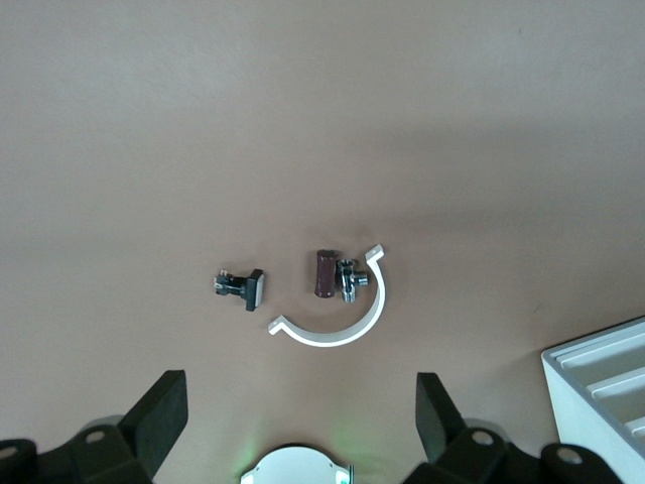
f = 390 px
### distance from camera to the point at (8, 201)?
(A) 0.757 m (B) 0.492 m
B

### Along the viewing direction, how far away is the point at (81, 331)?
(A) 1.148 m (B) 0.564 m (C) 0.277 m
B

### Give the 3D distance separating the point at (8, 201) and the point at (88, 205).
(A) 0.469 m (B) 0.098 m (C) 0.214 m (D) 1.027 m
B

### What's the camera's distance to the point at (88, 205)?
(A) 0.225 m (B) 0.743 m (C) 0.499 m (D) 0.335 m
C

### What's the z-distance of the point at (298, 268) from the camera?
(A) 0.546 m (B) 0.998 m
A

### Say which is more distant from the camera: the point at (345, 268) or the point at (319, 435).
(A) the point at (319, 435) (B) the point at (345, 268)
A

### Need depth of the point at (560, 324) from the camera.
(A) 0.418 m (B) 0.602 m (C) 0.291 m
B

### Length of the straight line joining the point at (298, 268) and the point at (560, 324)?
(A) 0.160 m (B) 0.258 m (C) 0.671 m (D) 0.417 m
D

